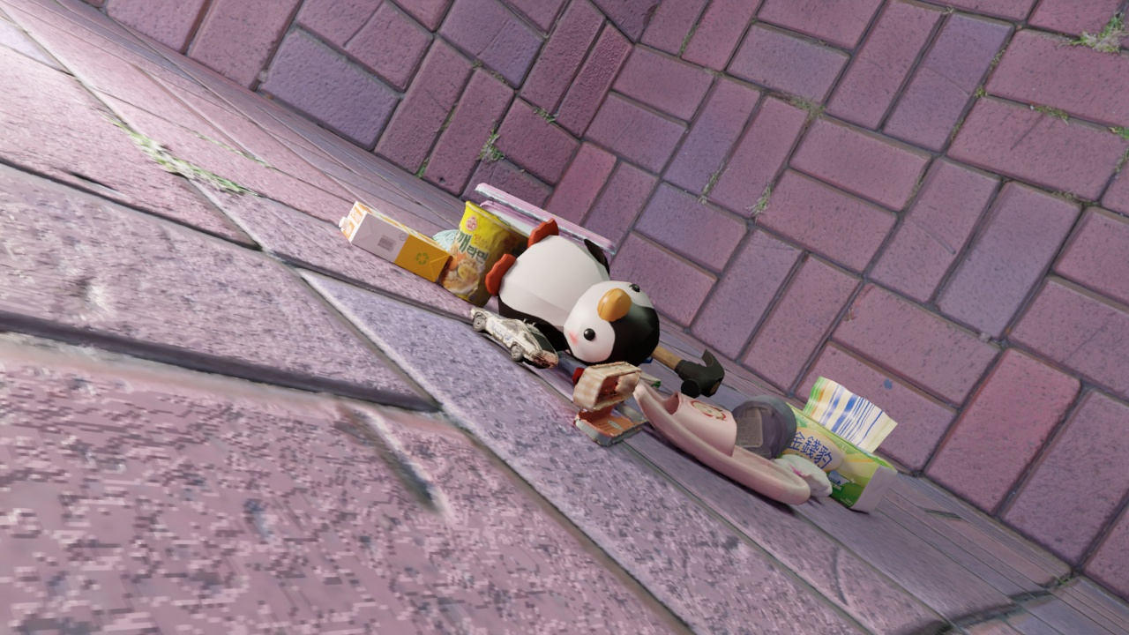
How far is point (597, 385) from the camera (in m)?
0.869
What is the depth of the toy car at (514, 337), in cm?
83.5
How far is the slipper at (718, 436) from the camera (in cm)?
87.0
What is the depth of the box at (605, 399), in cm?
75.5
